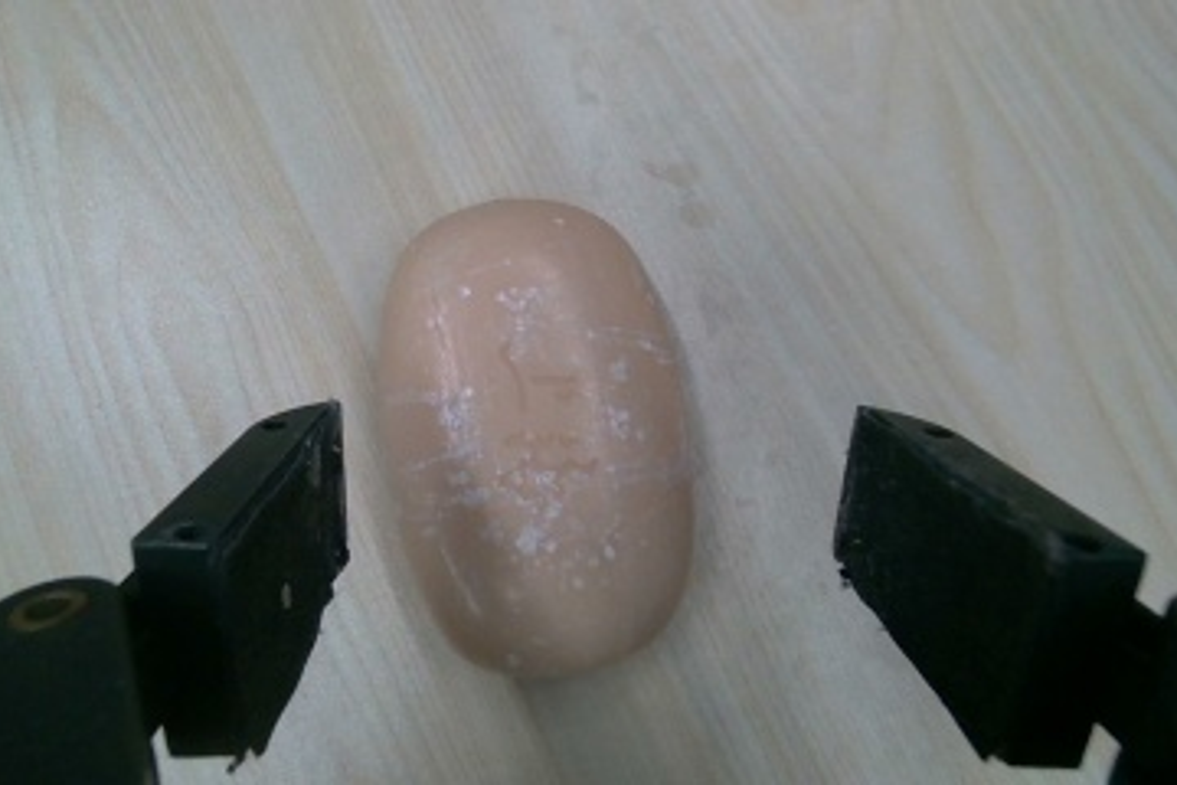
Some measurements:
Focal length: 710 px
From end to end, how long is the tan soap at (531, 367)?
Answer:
Roughly 9.1 centimetres at its longest.
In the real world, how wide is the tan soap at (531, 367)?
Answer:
Approximately 5.7 centimetres.
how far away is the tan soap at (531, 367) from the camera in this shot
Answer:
The tan soap at (531, 367) sits about 13.0 centimetres away.
